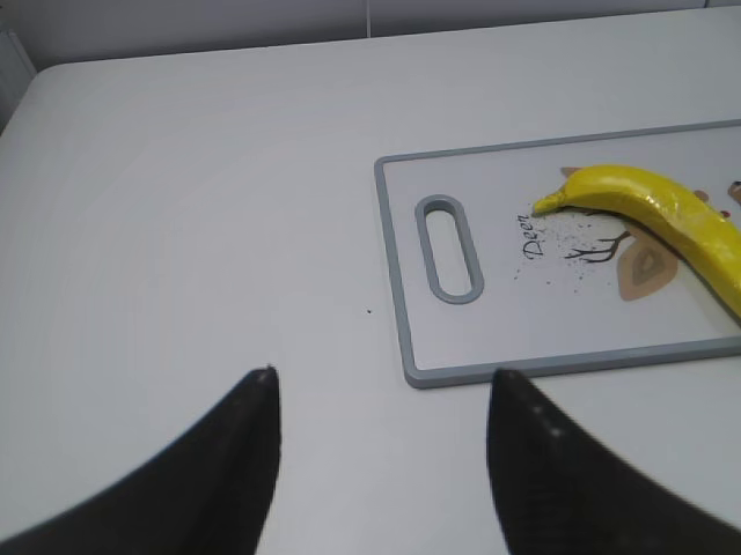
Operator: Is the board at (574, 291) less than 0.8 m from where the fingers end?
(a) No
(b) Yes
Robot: (b)
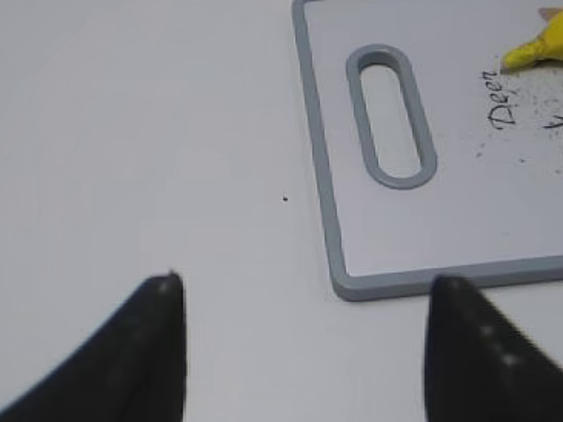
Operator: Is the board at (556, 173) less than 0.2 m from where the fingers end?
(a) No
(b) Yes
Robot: (a)
